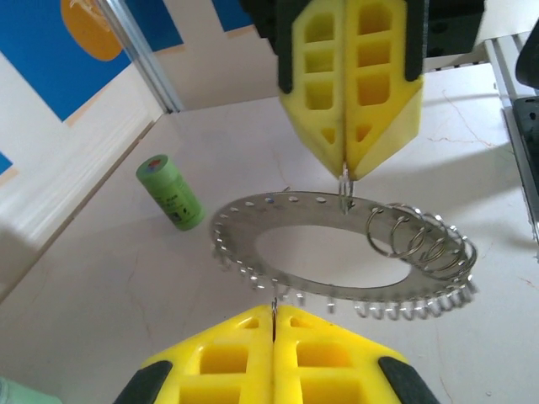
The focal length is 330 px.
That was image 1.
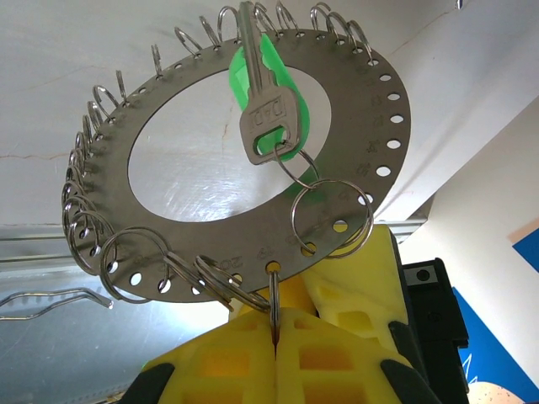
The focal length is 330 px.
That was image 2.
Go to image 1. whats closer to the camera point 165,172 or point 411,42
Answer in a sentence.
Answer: I'd say point 411,42.
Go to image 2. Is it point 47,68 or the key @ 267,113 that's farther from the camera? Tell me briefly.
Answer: Looks like point 47,68.
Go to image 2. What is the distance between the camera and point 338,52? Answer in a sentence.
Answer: Its depth is about 12.8 centimeters.
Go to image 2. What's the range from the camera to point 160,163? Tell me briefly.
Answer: Estimated at 26.5 centimeters.
